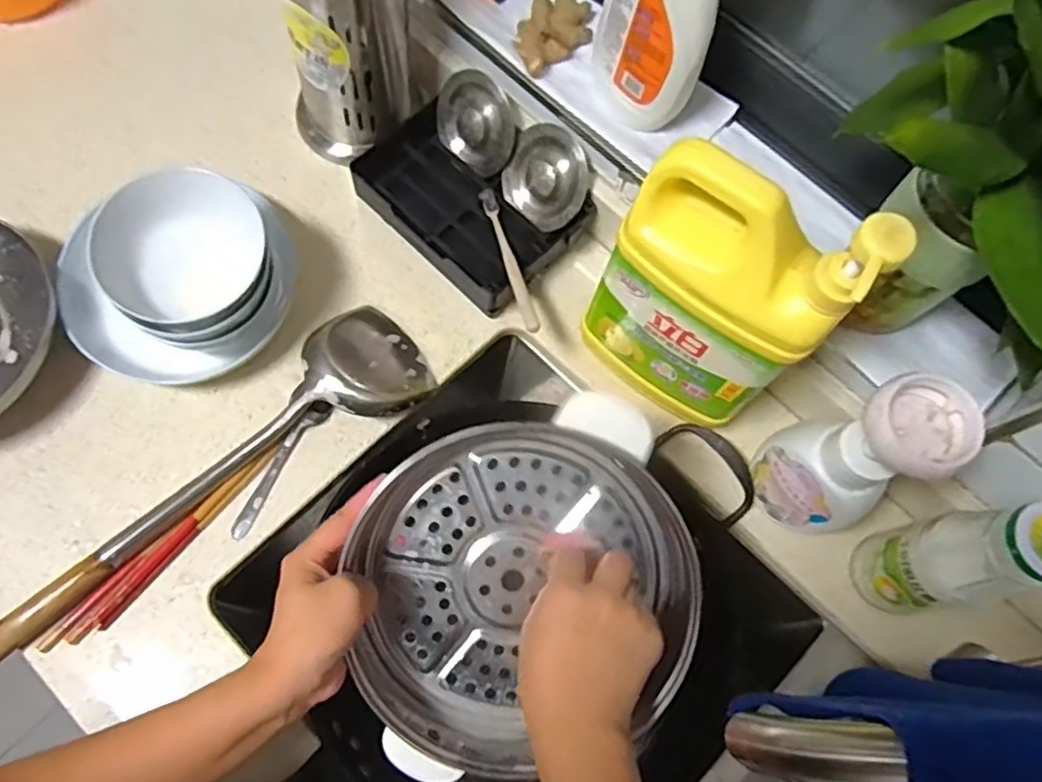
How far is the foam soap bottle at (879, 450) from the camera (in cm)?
48.0
